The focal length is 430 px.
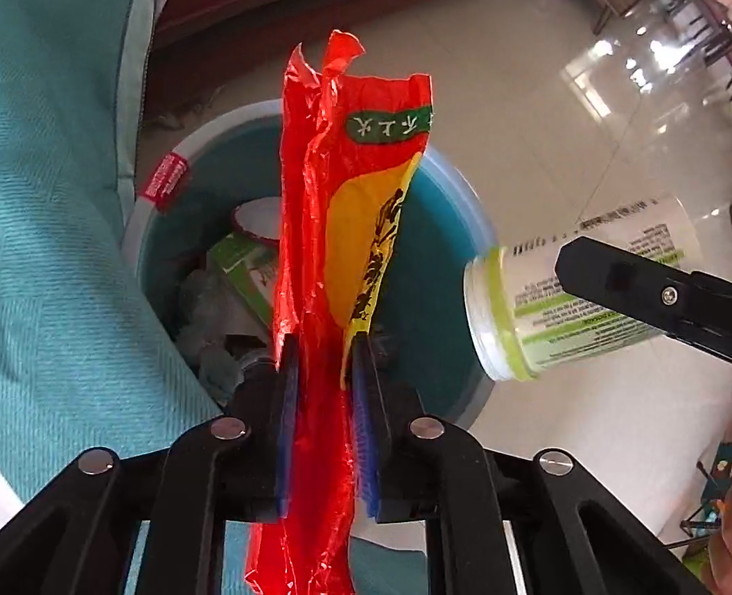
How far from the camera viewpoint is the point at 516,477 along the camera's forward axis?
0.253 feet

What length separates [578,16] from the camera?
1341 millimetres

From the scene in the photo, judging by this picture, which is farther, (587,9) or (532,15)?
(587,9)

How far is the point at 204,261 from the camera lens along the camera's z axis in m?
0.338

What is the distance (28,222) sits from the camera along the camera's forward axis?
0.119 metres

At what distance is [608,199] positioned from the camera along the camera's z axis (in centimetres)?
107.5

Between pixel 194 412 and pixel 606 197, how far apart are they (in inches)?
48.68

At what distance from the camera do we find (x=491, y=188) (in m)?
0.874

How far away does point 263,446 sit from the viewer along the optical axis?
0.079 metres

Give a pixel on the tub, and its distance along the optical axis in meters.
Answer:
[563,305], 0.131 meters

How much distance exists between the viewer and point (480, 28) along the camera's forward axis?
99.8 cm

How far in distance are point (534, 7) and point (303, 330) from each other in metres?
1.608

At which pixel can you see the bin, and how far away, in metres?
(462,207), 0.276 metres

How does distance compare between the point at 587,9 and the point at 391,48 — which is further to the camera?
the point at 587,9

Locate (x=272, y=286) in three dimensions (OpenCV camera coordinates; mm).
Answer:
(-77, -9, 347)

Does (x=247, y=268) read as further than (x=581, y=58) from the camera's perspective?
No

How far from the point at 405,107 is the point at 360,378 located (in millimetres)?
83

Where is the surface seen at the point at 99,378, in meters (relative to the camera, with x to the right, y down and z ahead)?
(-0.091, 0.031, 0.125)

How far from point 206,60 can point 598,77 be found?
56.65 inches
